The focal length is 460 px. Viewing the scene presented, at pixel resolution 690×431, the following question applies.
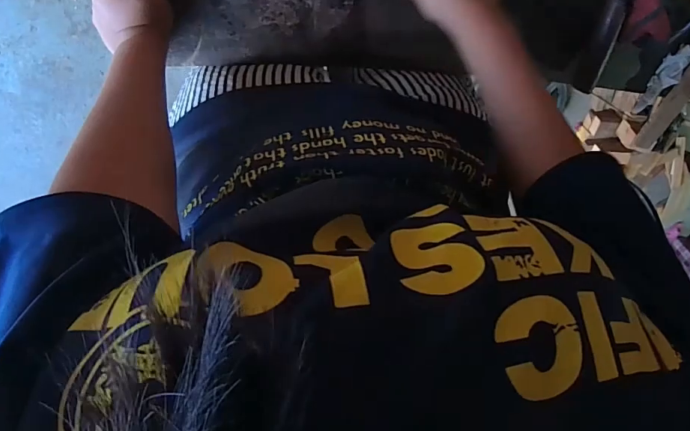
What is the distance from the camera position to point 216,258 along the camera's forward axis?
6.63 inches

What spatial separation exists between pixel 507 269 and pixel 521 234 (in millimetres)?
25

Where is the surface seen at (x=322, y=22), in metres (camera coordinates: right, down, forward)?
(-0.023, -0.193, 0.431)

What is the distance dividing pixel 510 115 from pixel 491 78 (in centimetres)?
3.3

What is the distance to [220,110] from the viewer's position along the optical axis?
398 mm

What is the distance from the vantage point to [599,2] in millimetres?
437

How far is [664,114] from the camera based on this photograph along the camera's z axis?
57.4cm

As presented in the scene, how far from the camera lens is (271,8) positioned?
414 mm

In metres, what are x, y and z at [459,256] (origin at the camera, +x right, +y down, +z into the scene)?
(0.045, 0.017, 0.179)

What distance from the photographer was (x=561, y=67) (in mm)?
486

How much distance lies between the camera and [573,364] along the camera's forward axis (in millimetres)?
157

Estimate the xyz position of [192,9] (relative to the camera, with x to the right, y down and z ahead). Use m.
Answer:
(-0.151, -0.199, 0.401)

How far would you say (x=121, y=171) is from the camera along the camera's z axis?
255mm

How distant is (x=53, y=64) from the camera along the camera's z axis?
116.7cm
